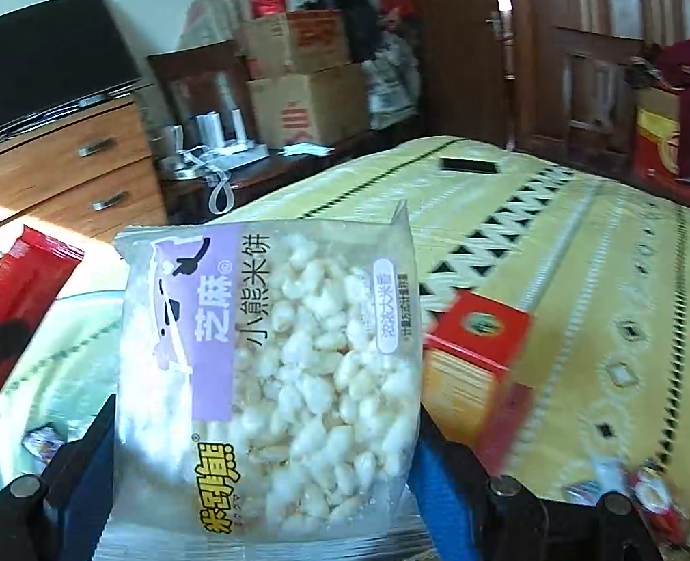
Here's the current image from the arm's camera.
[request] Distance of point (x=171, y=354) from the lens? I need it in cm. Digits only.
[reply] 8.8
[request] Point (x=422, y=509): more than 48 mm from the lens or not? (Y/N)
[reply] Y
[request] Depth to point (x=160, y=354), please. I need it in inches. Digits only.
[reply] 3.4
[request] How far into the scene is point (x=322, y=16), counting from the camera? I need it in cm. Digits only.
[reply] 156.6
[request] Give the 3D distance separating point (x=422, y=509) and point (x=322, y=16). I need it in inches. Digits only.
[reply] 75.1
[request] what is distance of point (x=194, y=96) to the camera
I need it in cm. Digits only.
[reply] 156.4
